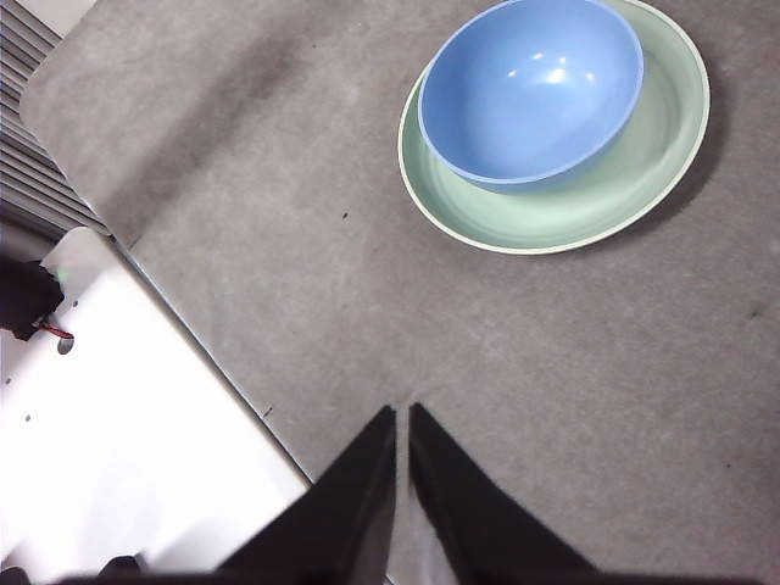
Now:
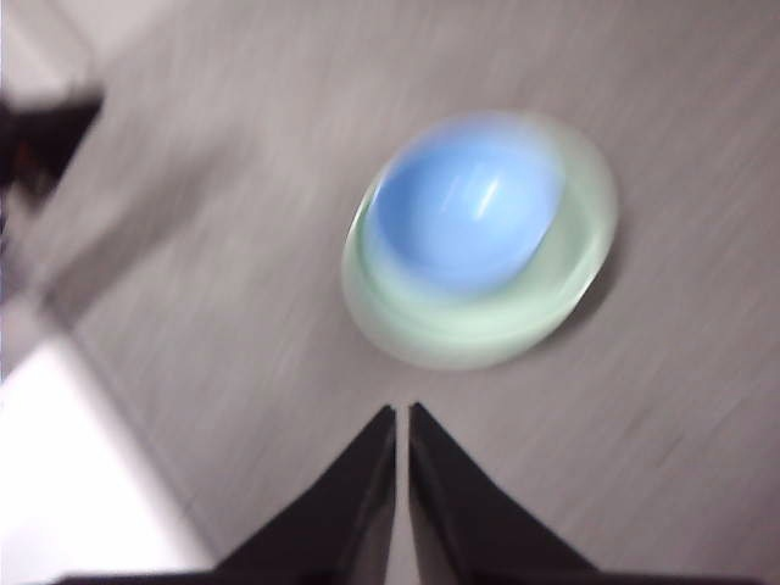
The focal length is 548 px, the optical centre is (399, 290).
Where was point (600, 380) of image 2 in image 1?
[700, 279]
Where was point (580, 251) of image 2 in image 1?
[677, 126]
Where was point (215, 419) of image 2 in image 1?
[276, 339]
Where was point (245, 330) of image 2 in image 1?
[298, 246]
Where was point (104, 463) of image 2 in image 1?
[175, 385]
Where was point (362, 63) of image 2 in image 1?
out of view
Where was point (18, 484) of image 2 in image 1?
[99, 408]
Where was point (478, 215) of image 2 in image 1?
[549, 92]
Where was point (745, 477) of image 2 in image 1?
out of view
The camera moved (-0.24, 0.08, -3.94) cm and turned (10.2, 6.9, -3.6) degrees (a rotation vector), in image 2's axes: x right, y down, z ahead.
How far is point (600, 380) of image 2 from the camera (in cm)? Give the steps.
Match in image 1: (700, 279)
Lens distortion: small
Without the rotation = (700, 279) rotated by (-10.2, -6.9, 3.6) degrees = (620, 391)
Parallax in x = 620 - 600 = 20 px
Pixels from centre = 620 - 399 = 221 px
Depth = (focal length * move right - pixels from centre * move ahead) / parallax = (548 * (-0.24) - 221 * (-3.94)) / 20 = (-131.52 - (-870.74)) / 20 = 739.22 / 20 = 37.0 cm
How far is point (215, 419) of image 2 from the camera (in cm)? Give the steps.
Match in image 1: (276, 339)
Lens distortion: small
Without the rotation = (276, 339) rotated by (-10.2, -6.9, 3.6) degrees = (193, 433)
Parallax in x = 193 - 215 = -22 px
Pixels from centre = 193 - 399 = -206 px
Depth = (focal length * move right - pixels from centre * move ahead) / parallax = (548 * (-0.24) - (-206) * (-3.94)) / (-22) = (-131.52 - 811.64) / (-22) = -943.16 / (-22) = 42.9 cm
